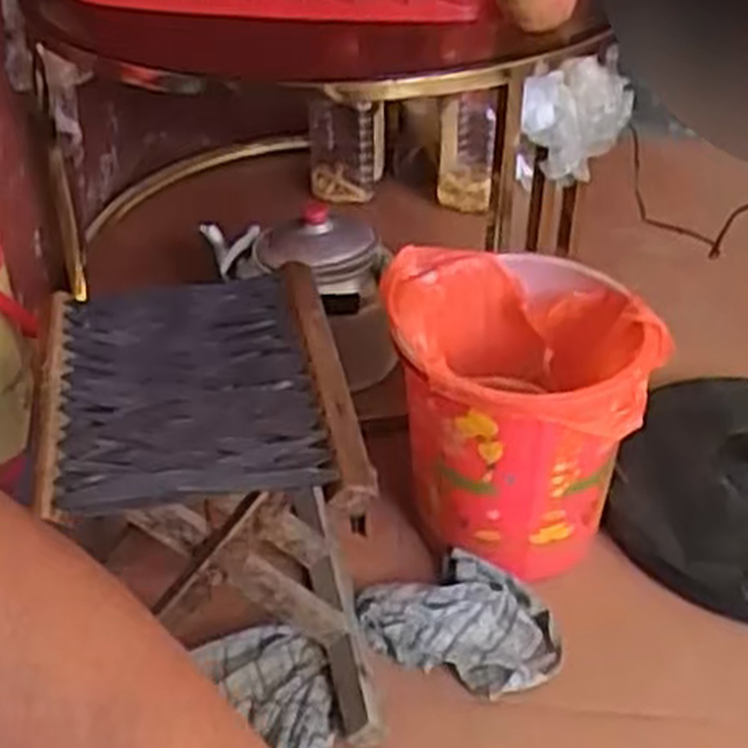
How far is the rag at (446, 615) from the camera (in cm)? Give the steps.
Edges: (357, 592), (557, 672)
True size ~ 21.0 cm
Apparent size = sqrt((557 - 357)**2 + (672 - 592)**2) = 215 px
Focal length ~ 1060 px
Distance = focal length * true size / apparent size = 1060 * 21.0 / 215 = 103.5 cm
